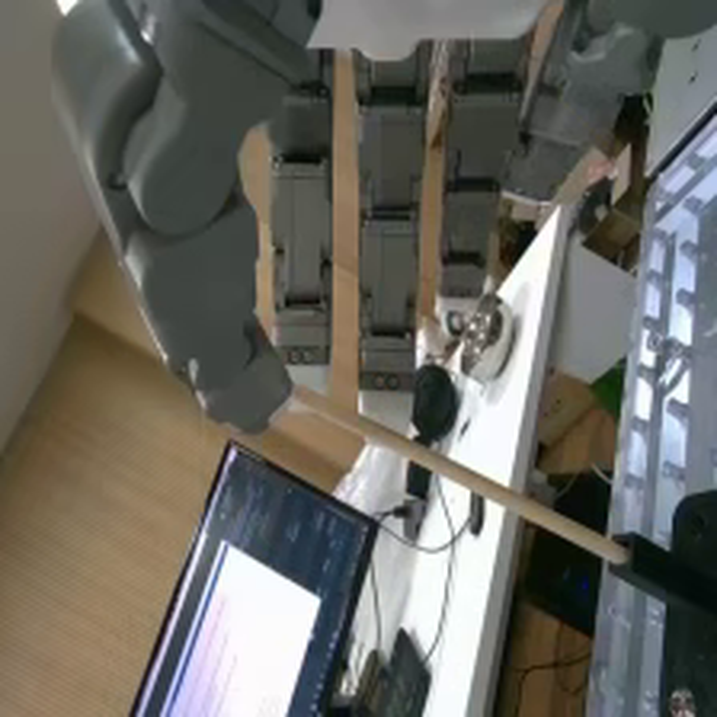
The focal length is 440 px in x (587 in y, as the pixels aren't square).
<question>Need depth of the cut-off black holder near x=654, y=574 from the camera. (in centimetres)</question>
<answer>14.5</answer>
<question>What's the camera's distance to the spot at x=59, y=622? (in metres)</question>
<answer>2.213</answer>
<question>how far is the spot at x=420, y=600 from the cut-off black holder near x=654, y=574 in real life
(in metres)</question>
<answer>0.611</answer>
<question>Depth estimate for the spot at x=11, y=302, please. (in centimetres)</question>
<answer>207.4</answer>
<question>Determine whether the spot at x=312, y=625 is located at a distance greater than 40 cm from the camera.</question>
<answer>Yes</answer>
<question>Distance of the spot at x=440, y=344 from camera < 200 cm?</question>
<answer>Yes</answer>
